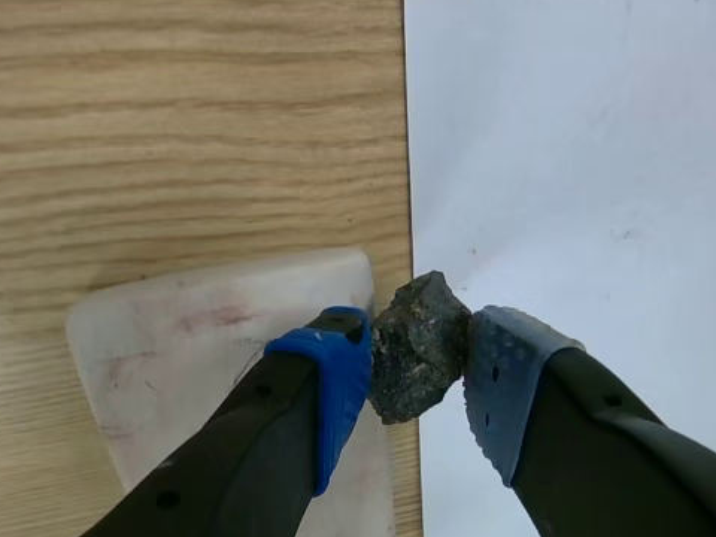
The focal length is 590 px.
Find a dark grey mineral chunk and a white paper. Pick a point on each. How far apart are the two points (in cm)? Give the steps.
Dark grey mineral chunk: pixel (418, 336), depth ≈ 13.0 cm
White paper: pixel (618, 117), depth ≈ 12.6 cm
Difference in the image plane ≈ 6.4 cm
Depth difference = 13.0 − 12.6 = 0.4 cm
Straight-line distance = √(difference in the image plane² + depth difference²) = √(6.4² + 0.4²) = 6.4 cm
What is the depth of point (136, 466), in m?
0.123
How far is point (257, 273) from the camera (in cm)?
11.1
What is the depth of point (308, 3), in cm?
10.4
